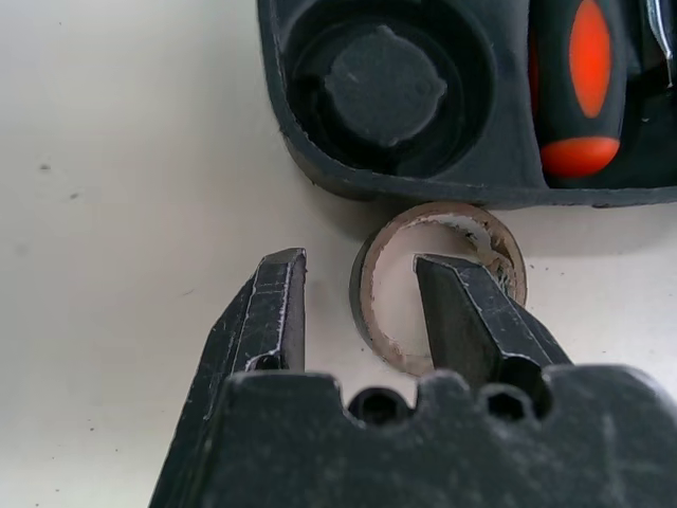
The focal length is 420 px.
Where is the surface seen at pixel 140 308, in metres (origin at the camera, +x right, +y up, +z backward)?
(-0.054, -0.016, -0.117)

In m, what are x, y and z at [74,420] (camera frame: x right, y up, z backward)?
(-0.070, -0.046, -0.111)

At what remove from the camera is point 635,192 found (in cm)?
10.7

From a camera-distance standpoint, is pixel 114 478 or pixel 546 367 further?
pixel 114 478

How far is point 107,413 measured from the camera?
0.11 m

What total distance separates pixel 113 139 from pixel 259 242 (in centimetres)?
5.2

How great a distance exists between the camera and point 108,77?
124mm

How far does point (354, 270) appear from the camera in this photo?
0.12 metres

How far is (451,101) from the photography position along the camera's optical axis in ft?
0.39

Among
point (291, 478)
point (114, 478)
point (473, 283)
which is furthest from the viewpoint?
point (114, 478)

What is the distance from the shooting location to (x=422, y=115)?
11.4 centimetres

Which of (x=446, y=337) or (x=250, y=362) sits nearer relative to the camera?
(x=250, y=362)

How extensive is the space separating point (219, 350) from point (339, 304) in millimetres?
58

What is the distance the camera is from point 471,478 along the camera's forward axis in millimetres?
47

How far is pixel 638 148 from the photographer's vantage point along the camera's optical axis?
125 mm

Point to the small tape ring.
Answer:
(367,288)

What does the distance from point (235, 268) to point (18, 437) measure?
71mm
